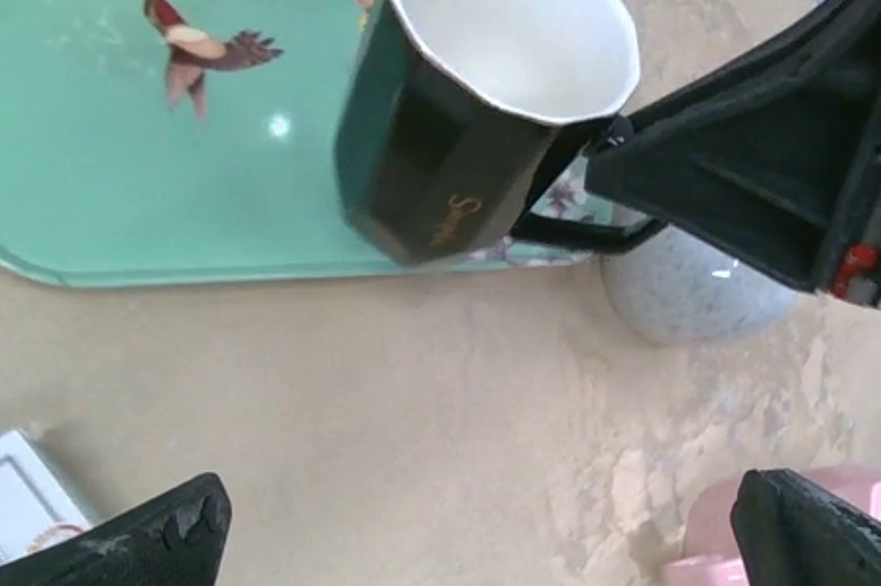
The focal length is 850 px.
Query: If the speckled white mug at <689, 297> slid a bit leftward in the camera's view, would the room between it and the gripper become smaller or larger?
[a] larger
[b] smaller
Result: b
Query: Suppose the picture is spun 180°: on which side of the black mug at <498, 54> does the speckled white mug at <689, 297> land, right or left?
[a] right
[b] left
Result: b
